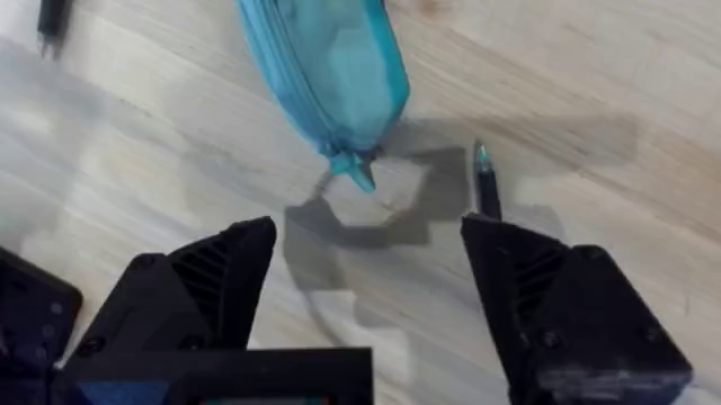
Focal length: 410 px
* **measured depth of the spot at (402, 122):** 27.1 cm
* **depth of the spot at (677, 66):** 24.6 cm
* **measured depth of the spot at (68, 56):** 29.5 cm
